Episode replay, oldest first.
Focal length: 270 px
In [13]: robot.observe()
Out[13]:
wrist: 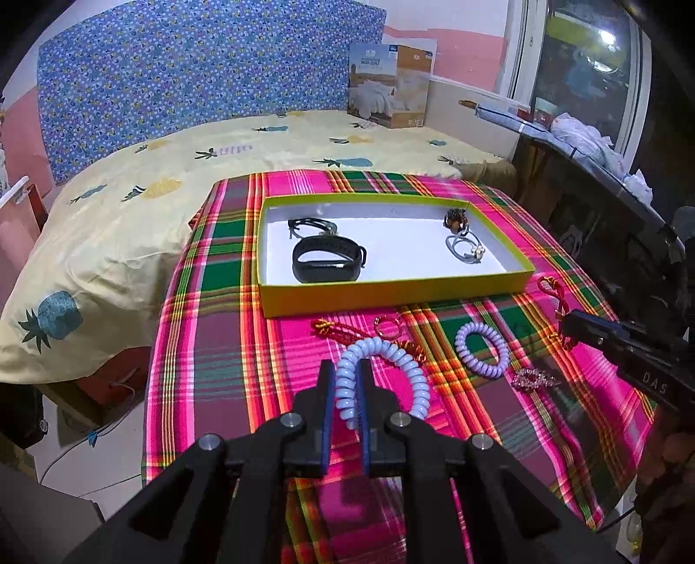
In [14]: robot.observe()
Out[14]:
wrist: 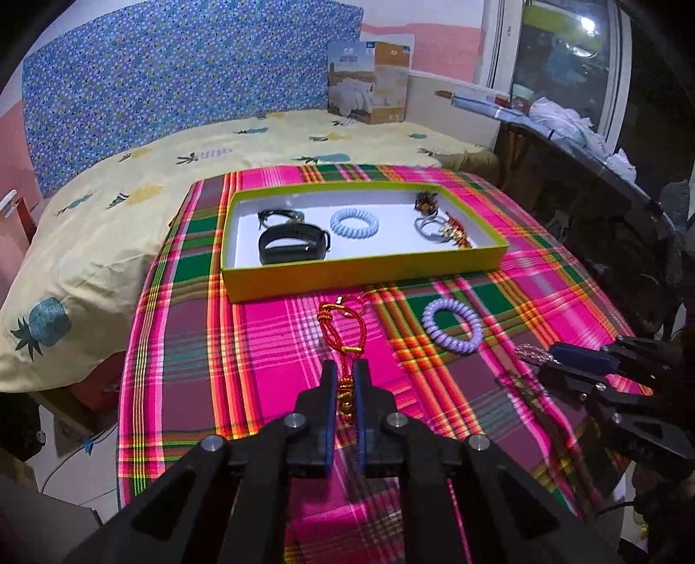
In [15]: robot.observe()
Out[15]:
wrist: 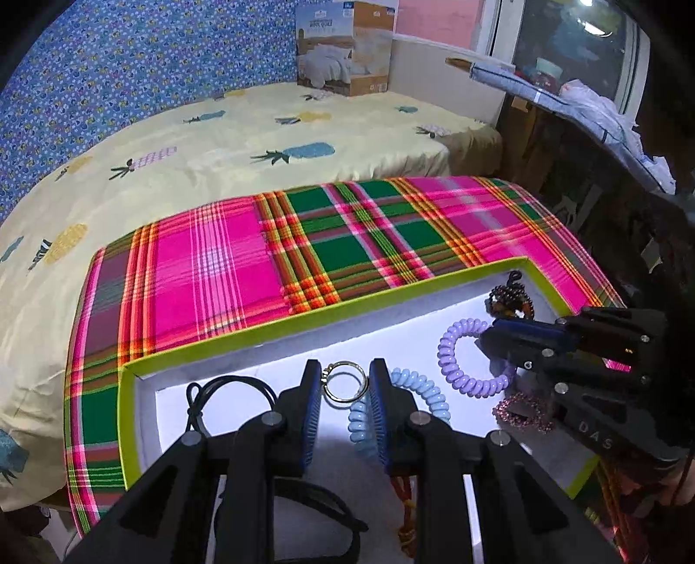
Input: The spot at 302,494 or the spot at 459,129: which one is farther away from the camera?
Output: The spot at 459,129 is farther.
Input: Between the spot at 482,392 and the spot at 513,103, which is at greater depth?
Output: It would be the spot at 513,103.
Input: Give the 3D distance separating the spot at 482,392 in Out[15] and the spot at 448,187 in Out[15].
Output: 24.7 cm or so.
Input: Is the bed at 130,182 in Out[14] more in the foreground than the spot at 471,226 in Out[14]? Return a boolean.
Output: False
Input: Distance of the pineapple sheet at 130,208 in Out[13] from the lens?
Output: It's 44.1 cm away.
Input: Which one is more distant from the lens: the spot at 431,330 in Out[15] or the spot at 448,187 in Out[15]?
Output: the spot at 448,187 in Out[15]
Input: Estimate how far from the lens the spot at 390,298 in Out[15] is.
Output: Roughly 14.3 cm.
